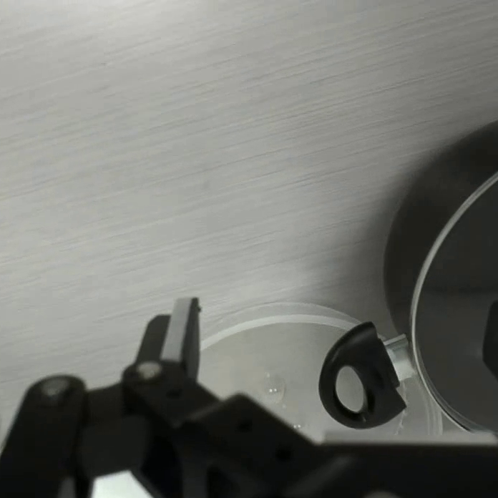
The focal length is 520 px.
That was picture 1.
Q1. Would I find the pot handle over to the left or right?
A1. right

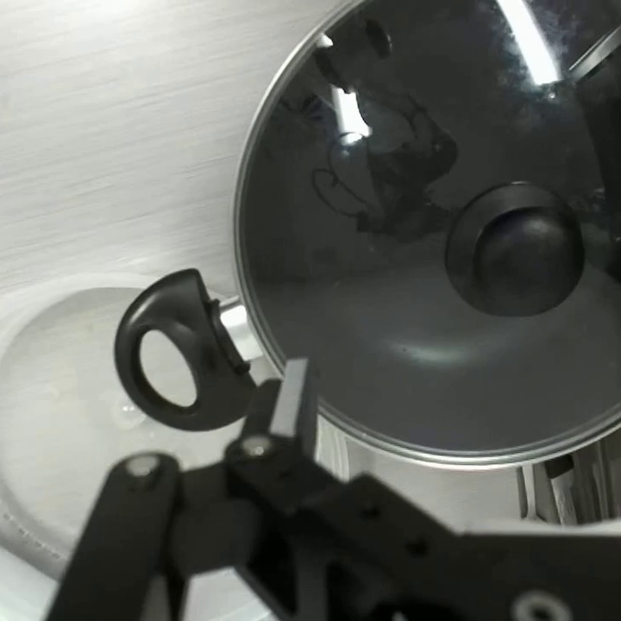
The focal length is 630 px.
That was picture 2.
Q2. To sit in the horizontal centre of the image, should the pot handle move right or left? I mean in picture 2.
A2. right

